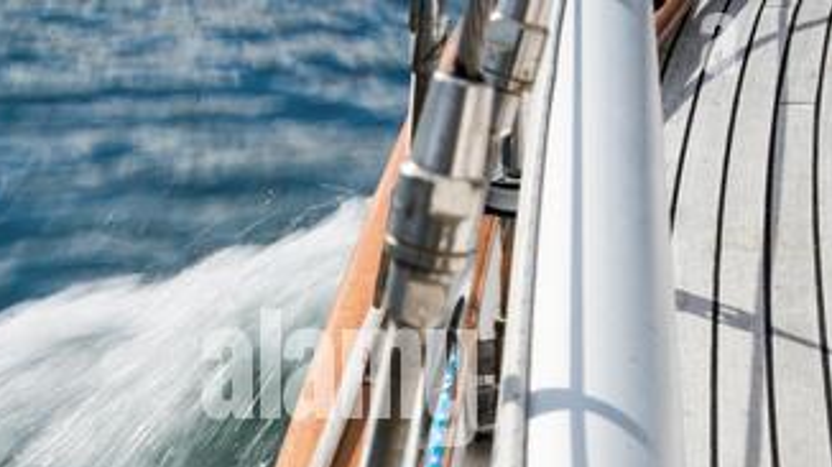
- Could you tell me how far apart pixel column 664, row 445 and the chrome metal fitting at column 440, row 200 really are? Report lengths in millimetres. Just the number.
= 219
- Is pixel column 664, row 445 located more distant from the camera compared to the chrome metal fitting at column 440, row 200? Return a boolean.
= True
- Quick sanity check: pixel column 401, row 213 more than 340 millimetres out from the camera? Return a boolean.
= True
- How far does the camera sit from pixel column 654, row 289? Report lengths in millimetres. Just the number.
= 837
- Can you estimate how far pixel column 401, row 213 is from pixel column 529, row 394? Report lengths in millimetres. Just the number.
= 219
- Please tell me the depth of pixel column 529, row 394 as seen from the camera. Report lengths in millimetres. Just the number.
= 807
